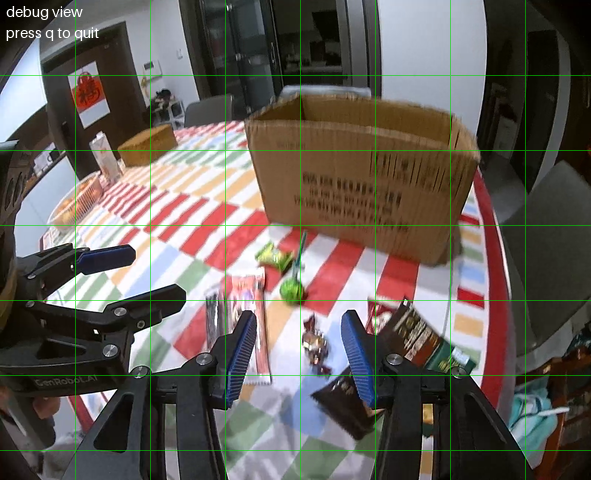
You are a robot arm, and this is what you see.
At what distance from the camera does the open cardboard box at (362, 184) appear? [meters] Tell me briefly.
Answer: Around 0.201 m.
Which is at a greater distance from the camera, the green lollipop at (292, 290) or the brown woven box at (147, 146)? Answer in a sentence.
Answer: The brown woven box is the more distant one.
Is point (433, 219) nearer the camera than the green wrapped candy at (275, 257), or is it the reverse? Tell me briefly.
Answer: Point (433, 219), I think.
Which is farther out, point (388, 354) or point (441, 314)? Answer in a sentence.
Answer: That would be point (441, 314).
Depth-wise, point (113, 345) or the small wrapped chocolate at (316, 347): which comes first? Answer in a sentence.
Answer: The nearer one is point (113, 345).
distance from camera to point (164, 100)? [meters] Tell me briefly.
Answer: Approximately 1.538 m.
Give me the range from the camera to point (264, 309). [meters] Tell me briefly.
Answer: About 0.232 m.
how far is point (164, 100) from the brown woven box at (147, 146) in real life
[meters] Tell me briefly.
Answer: About 1.684 m apart.
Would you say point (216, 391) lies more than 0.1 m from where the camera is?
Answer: No.
